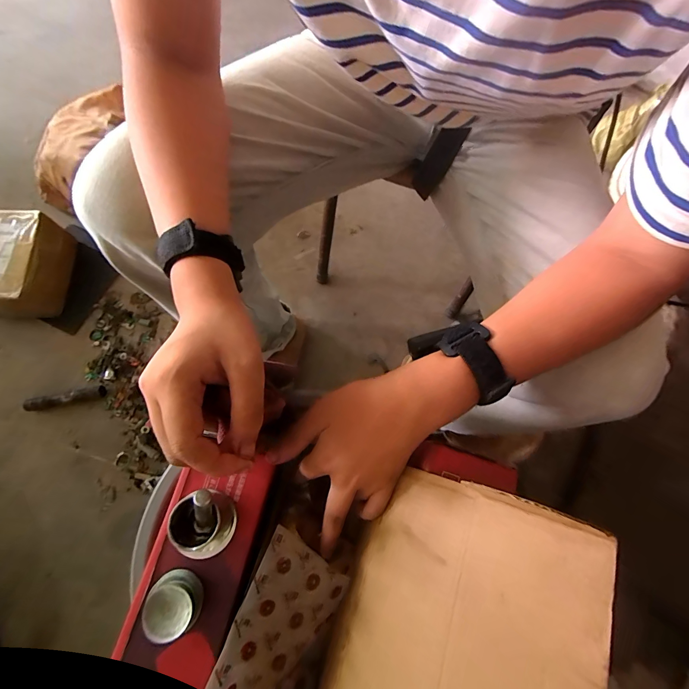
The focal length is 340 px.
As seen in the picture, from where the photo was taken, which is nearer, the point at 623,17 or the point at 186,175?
the point at 623,17

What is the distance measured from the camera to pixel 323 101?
350mm

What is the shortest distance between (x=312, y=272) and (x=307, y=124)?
47.3 centimetres

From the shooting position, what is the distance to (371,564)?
265mm

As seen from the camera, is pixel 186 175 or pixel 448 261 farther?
pixel 448 261

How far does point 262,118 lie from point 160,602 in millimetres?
414

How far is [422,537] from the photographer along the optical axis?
0.241 metres

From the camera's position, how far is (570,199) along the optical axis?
0.333 meters

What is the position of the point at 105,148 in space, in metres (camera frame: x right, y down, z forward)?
(-0.214, -0.176, 0.302)

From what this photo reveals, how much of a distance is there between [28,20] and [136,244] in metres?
1.195

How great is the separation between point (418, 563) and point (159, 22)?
42.0 centimetres

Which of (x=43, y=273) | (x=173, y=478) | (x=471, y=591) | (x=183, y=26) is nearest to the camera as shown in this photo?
(x=471, y=591)

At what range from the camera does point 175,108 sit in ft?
0.853

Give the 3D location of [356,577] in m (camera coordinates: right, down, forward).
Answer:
(0.010, 0.193, 0.278)

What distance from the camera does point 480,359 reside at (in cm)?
23.6

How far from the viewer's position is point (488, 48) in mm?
185

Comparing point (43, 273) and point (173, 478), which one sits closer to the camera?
point (173, 478)

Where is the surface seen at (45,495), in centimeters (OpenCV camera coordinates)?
(-59.1, 29.8, 66.6)

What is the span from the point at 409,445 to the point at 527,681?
134 mm

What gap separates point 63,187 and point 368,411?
2.901ft

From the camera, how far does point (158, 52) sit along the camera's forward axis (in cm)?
24.6

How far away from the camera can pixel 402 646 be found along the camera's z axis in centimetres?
21.8

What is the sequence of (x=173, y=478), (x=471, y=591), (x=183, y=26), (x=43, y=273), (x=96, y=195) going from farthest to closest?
(x=43, y=273)
(x=173, y=478)
(x=96, y=195)
(x=183, y=26)
(x=471, y=591)
